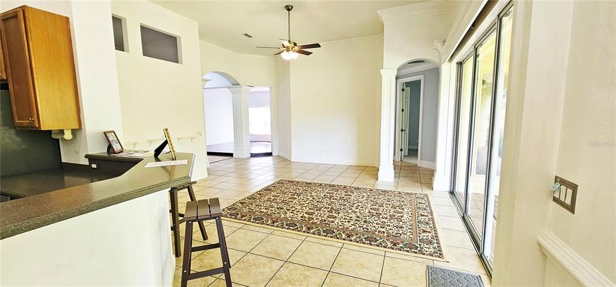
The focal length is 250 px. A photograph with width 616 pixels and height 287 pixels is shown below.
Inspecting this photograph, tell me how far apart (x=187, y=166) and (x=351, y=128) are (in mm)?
5024

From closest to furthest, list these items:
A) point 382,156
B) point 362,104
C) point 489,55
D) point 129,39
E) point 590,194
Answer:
1. point 590,194
2. point 489,55
3. point 129,39
4. point 382,156
5. point 362,104

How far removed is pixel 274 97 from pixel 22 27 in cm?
609

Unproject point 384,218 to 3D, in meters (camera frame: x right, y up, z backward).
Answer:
(0.98, -0.96, -3.17)

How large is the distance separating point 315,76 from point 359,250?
504 centimetres

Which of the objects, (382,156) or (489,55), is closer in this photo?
(489,55)

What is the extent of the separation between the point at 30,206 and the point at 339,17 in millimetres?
4874

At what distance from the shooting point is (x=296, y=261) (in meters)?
2.30

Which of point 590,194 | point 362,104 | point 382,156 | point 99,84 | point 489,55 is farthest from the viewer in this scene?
point 362,104

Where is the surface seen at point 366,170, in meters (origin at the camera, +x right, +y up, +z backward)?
(1.39, -0.64, -5.86)

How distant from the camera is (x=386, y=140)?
491cm

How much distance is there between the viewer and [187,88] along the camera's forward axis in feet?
15.5

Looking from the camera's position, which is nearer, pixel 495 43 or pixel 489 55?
pixel 495 43

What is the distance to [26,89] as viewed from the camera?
78.2 inches

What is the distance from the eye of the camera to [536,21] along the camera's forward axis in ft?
3.55

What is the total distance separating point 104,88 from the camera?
2.35 meters

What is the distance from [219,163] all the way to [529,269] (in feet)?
22.3

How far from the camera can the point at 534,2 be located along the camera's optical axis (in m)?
1.08

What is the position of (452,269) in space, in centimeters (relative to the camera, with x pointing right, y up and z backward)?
(126, -110, -215)

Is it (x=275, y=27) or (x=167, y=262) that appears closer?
(x=167, y=262)

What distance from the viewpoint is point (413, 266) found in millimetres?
2197

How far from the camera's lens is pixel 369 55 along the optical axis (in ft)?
19.5

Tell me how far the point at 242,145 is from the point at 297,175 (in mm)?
3084
